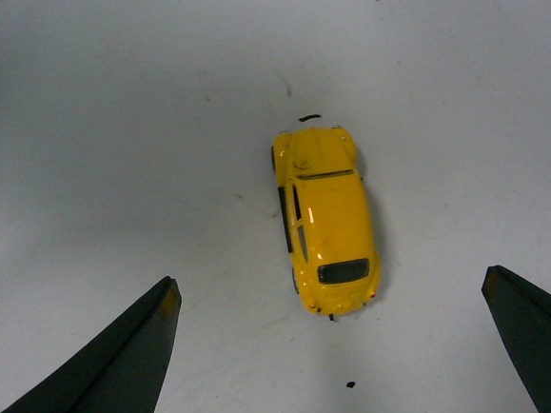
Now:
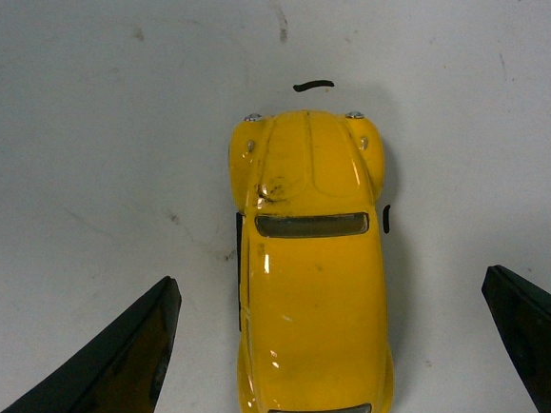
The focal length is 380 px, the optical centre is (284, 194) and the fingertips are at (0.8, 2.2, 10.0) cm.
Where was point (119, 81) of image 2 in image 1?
[199, 124]
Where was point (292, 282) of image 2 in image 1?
[321, 201]
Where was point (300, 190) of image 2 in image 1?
[316, 162]
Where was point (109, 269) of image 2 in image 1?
[205, 230]
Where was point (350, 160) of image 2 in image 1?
[339, 145]
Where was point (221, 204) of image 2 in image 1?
[266, 187]
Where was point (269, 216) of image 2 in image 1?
[303, 175]
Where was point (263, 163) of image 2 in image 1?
[294, 151]
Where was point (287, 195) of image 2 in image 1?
[310, 165]
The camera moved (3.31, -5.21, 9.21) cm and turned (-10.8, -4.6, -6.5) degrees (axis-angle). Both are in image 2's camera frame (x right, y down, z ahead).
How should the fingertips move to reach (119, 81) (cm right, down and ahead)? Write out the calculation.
Same point in image 1: (199, 124)
Lens distortion: small
With the camera's turn undone = (199, 124) rotated by (10.8, 4.6, 6.5) degrees = (240, 40)
Disparity in x = 240 - 119 = 121 px
Pixels from centre = 240 - 284 = -44 px
Depth = (focal length * move right - pixels from centre * move ahead) / disparity = (380 * 3.31 - (-44) * 9.21) / 121 = (1257.8 - (-405.24)) / 121 = 1663.04 / 121 = 13.7 cm
Right of the camera = (x - centre x) * depth / focal length = (119 - 284) * 13.7 / 380 = -5.9 cm
Down from the camera = (y - centre y) * depth / focal length = (81 - 194) * 13.7 / 380 = -4.1 cm
From the fingertips = (right, down, depth) - fingertips = (-5.9, -4.1, 13.7) - (0.8, 2.2, 10.0) = (-6.7, -6.3, 3.7) cm
Between the fingers? no
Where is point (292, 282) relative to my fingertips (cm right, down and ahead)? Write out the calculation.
Same point in image 1: (321, 201)
Lens distortion: small
With the camera's turn undone = (321, 201) rotated by (10.8, 4.6, 6.5) degrees = (356, 135)
Disparity in y = 135 - 282 = -147 px
Pixels from centre = 135 - 194 = -59 px
Depth = (focal length * move down - pixels from centre * move ahead) / disparity = (380 * (-5.21) - (-59) * 9.21) / (-147) = (-1979.8 - (-543.39)) / (-147) = -1436.41 / (-147) = 9.8 cm
Right of the camera = (x - centre x) * depth / focal length = (292 - 284) * 9.8 / 380 = 0.2 cm
Down from the camera = (y - centre y) * depth / focal length = (282 - 194) * 9.8 / 380 = 2.3 cm
From the fingertips = (right, down, depth) - fingertips = (0.2, 2.3, 9.8) - (0.8, 2.2, 10.0) = (-0.6, 0.1, -0.2) cm
Between the fingers? yes
